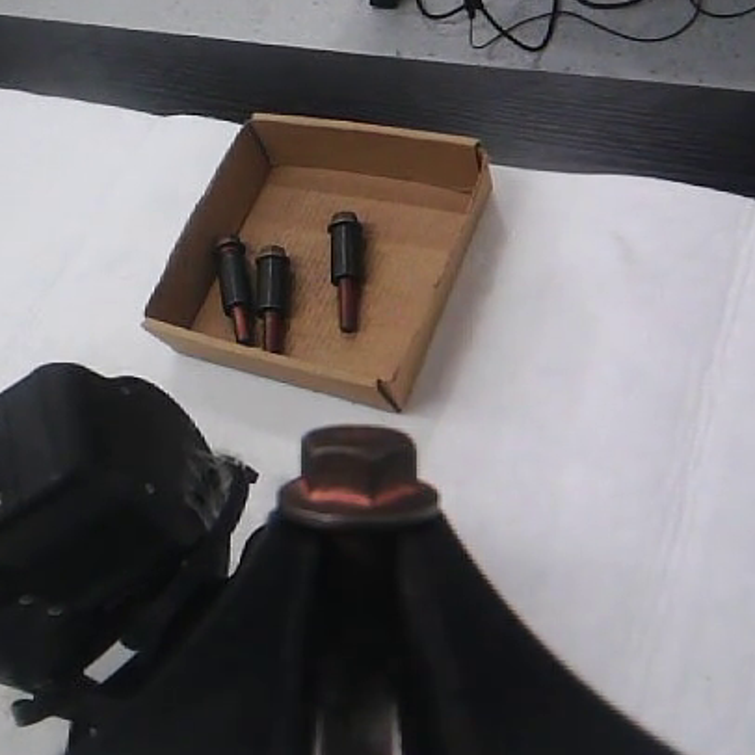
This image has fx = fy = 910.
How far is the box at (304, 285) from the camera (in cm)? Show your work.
True span ≈ 15.9 cm
Opposite edges: (269, 376), (368, 125)
Apparent span = √((368 - 269)² + (376 - 125)²) = 270 px
Depth = focal length × true span / apparent span = 910 × 15.9 / 270 = 53.6 cm
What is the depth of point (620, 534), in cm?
42.2
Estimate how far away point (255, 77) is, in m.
0.646
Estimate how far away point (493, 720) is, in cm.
7.1
